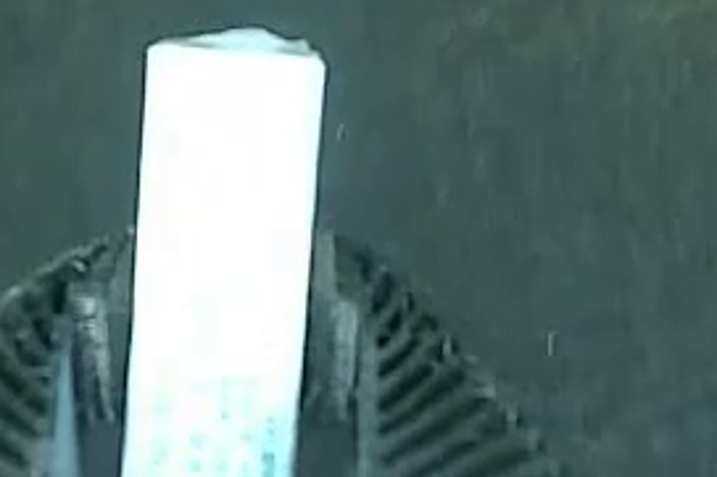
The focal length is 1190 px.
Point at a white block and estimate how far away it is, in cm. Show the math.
Position in the image: (228, 180)
Opposite edges: (129, 356), (303, 367)
Size in pixels = sqrt((303 - 129)^2 + (367 - 356)^2) = 174 px
Actual size ≈ 1.8 cm
Distance = focal length * actual size / size in pixels = 1190 * 1.8 / 174 = 12.3 cm
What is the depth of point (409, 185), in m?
0.210
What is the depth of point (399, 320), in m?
0.123
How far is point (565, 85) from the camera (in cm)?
20.8
